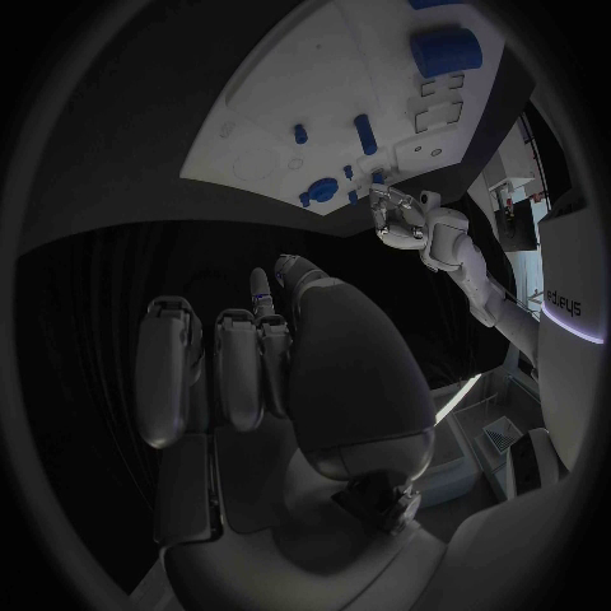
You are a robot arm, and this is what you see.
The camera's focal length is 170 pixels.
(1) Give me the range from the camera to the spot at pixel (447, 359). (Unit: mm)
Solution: 952
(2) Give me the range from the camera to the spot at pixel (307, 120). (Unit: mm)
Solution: 138
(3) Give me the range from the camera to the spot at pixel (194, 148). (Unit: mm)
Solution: 137
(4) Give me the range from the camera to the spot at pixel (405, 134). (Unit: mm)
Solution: 180
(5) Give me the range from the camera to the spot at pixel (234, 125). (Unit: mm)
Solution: 132
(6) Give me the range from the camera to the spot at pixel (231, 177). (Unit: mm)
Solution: 211
